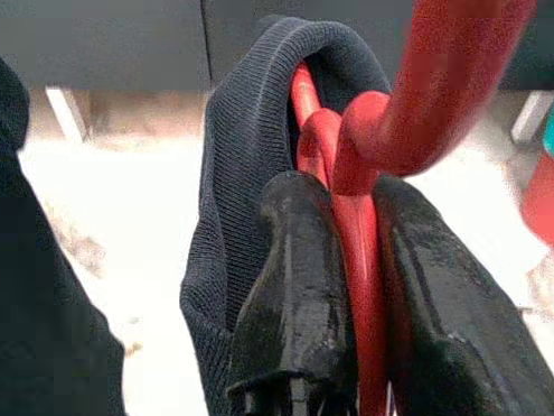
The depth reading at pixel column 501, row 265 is eighty-nine centimetres.
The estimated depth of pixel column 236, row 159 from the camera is twelve centimetres.
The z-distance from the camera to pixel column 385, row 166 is six centimetres.
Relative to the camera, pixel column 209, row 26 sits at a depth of eighty-three centimetres.
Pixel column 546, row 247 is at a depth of ninety-two centimetres.
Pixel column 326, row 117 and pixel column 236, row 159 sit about four centimetres from each other.
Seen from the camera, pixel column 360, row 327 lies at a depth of seven centimetres.
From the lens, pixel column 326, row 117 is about nine centimetres away.
